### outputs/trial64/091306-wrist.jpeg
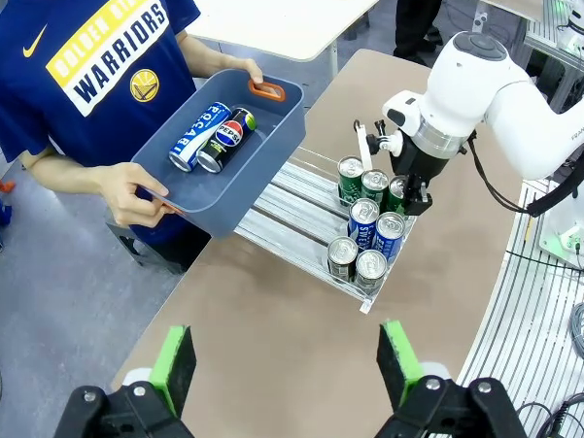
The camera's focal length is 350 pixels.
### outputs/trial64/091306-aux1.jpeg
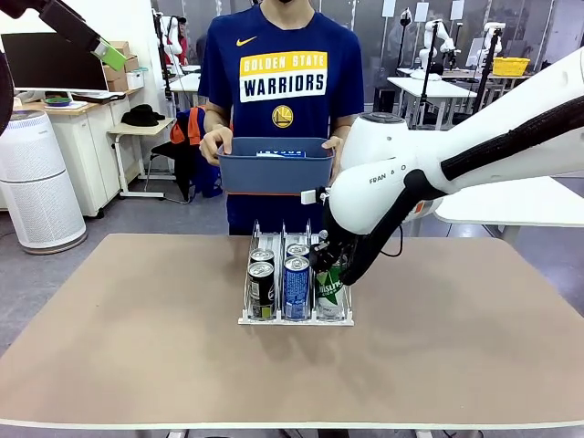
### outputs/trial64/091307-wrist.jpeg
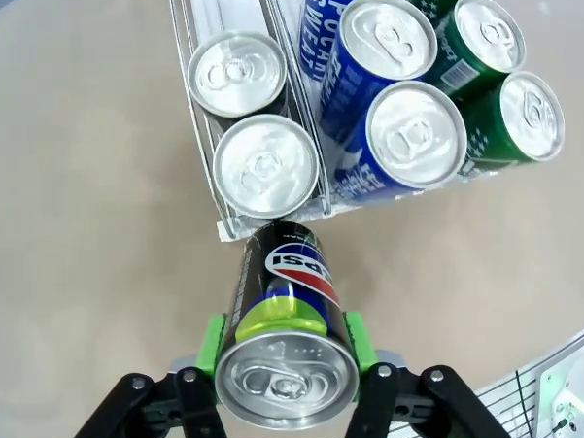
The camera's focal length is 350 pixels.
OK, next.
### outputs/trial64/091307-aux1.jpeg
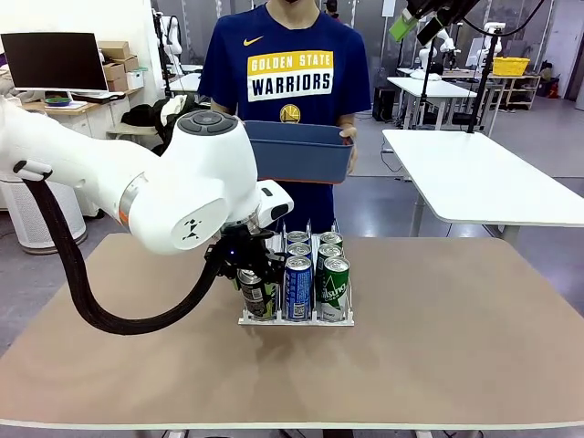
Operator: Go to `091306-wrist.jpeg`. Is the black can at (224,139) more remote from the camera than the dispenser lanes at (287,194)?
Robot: no
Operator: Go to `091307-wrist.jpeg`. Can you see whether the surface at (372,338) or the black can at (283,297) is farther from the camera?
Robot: the surface at (372,338)
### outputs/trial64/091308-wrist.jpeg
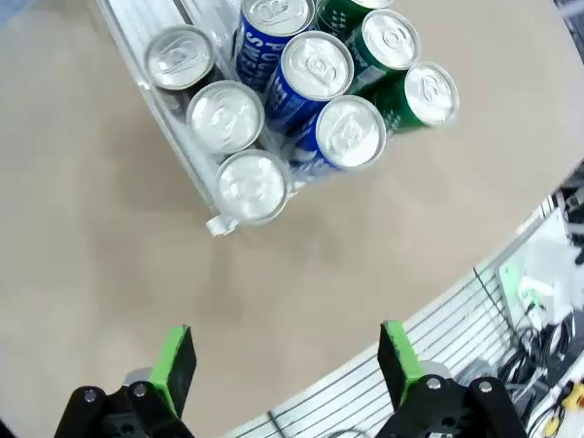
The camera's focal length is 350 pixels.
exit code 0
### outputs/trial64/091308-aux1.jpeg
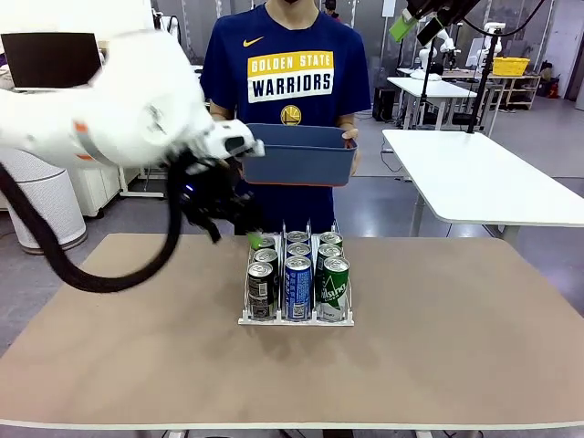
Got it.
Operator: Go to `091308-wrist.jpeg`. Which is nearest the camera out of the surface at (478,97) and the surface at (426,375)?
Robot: the surface at (426,375)
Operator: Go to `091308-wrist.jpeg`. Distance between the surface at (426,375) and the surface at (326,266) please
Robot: ~291 mm
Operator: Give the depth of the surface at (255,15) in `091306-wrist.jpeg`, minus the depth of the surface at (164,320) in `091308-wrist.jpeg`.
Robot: 886 mm
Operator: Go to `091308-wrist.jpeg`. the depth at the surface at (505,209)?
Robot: ~446 mm
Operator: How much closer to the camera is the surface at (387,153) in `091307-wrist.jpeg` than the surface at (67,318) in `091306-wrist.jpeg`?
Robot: 1503 mm
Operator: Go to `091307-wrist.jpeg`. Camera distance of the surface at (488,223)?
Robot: ~303 mm
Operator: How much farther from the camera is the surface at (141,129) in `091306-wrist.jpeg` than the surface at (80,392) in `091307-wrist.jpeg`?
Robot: 335 mm
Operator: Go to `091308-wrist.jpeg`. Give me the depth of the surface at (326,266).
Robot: ~393 mm
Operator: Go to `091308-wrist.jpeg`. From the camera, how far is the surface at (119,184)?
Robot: ~336 mm
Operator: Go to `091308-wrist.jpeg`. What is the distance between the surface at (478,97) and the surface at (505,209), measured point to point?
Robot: ~165 mm
